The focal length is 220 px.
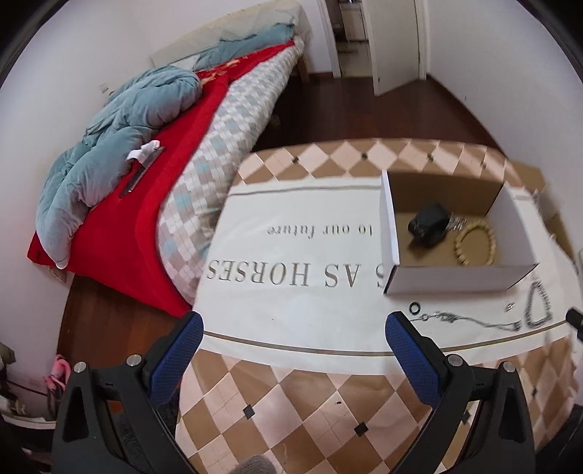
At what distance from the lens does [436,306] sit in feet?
0.684

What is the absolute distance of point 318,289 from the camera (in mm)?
255

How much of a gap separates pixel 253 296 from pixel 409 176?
0.780ft

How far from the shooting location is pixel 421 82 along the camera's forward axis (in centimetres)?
142.7

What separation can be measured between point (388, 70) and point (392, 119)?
0.585 meters

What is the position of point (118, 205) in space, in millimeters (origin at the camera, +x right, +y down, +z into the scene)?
(-392, -94, 384)

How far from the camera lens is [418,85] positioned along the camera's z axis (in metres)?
1.402

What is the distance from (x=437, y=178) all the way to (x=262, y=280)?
25.2cm

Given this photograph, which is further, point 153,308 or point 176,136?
point 153,308

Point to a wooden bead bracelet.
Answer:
(474,245)

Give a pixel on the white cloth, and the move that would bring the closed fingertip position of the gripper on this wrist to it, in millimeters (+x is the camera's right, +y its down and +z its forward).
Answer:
[291,310], offset (-2, 37, 118)

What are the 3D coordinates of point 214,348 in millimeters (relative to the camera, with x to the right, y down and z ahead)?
(-97, 125, 243)

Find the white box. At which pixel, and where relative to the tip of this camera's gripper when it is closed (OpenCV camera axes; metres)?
(448,280), offset (0.154, -0.001, 0.051)

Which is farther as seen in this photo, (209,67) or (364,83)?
(364,83)

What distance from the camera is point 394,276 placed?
0.190m

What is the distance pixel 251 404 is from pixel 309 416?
6.5cm

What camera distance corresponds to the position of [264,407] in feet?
0.643

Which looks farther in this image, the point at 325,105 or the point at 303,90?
the point at 303,90

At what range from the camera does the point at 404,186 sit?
24.3 centimetres

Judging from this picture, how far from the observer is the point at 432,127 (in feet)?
3.441

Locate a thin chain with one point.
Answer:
(466, 320)
